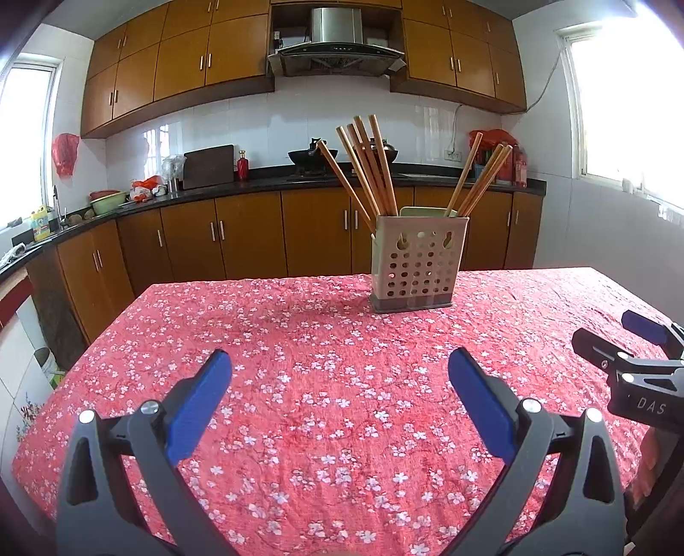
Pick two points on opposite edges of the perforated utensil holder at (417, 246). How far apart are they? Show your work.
Actual size ≈ 15.6 cm
Opposite edges: (418, 309), (421, 207)
Size in the image = √((421 - 418)² + (309 - 207)²) = 102 px
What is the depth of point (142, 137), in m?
1.499
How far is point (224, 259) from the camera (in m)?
1.445
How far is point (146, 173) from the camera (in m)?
1.627
